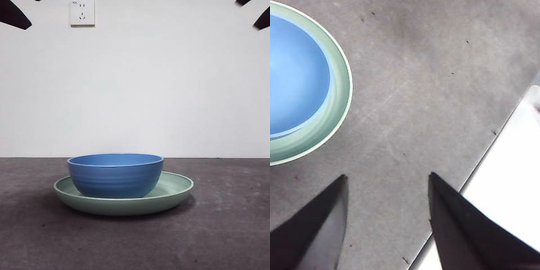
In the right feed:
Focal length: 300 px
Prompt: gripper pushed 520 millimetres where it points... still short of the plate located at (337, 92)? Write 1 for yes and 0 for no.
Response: 0

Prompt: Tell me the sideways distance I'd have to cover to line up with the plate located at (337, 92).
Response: Left 59 millimetres.

